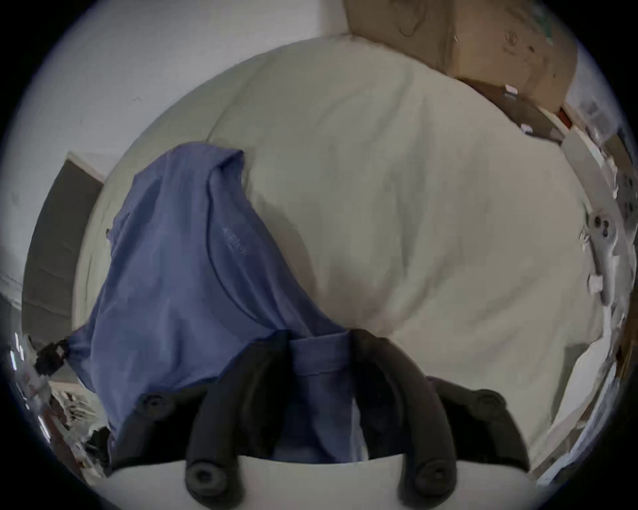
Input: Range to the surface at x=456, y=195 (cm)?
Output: Roughly 10.1 centimetres.
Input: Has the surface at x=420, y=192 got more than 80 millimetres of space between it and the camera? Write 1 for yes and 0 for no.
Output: 1
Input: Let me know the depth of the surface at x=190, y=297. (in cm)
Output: Approximately 12.1 centimetres.
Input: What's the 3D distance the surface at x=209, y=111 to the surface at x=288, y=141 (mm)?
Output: 220 millimetres
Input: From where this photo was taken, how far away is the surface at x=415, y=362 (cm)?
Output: 8.4 centimetres, roughly.
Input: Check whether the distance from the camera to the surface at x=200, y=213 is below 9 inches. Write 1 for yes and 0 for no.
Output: 1
